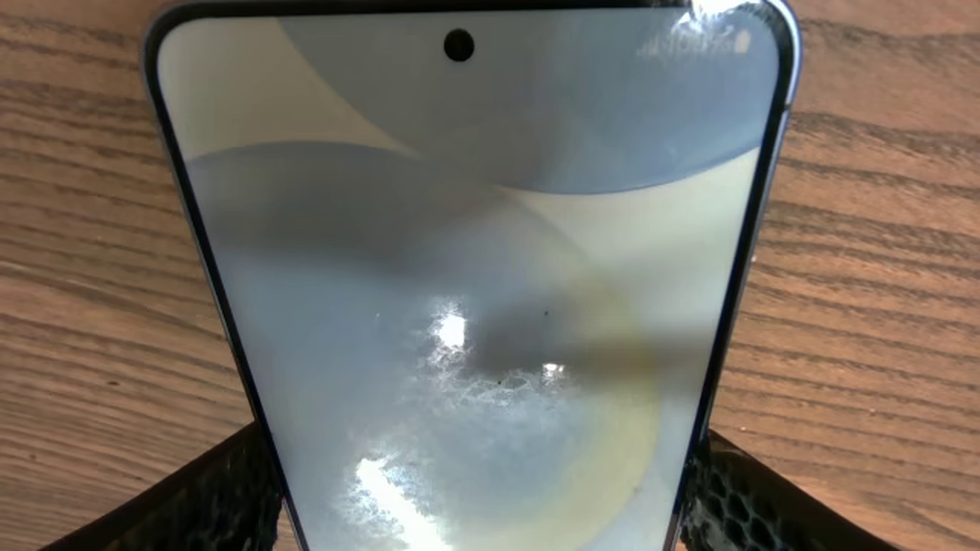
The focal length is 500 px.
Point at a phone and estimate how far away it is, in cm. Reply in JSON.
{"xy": [475, 169], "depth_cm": 6.4}
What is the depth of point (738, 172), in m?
0.063
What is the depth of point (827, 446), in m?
0.134
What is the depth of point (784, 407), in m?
0.127
